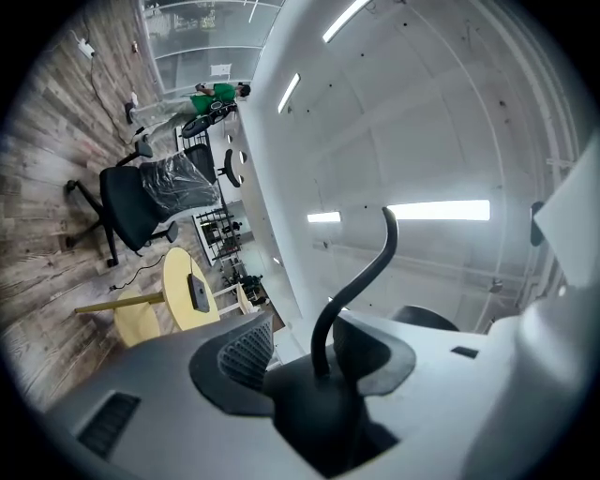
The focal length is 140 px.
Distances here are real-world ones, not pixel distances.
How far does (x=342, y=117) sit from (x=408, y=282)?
3910 millimetres

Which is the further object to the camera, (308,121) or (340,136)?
(308,121)

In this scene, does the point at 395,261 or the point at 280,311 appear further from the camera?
the point at 280,311

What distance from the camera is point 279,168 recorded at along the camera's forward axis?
14.515ft

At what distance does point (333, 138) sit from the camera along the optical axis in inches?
120.69

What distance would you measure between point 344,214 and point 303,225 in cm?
178.6

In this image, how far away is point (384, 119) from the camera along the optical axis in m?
1.898

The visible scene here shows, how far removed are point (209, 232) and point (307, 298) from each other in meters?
4.467

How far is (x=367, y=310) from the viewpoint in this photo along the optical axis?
368.9 cm

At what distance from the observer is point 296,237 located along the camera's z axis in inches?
197.46

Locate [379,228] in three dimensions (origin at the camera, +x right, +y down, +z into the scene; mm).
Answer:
(1705, -293, 2916)

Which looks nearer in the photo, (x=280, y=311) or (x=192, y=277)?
(x=192, y=277)

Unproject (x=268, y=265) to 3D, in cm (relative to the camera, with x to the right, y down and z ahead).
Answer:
(-159.0, 114.6, 646.6)

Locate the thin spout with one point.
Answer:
[361, 282]

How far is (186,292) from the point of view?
56.9 centimetres

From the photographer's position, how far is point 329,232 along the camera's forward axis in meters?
4.475

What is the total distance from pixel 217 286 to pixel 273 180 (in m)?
3.701

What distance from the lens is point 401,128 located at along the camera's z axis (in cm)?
175.3
